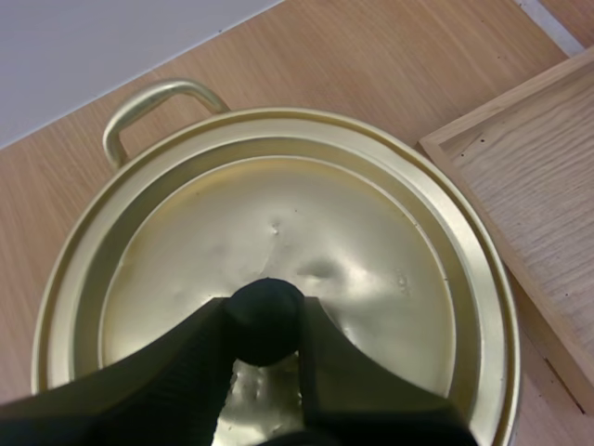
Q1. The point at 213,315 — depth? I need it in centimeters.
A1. approx. 11.0 centimeters

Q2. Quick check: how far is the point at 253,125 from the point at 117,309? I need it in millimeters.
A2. approx. 90 millimeters

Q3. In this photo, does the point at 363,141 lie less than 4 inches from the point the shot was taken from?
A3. no

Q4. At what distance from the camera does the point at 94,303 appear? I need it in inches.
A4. approx. 5.4 inches

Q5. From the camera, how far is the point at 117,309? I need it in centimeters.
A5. approx. 14.0 centimeters

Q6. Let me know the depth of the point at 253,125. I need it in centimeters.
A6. approx. 14.5 centimeters

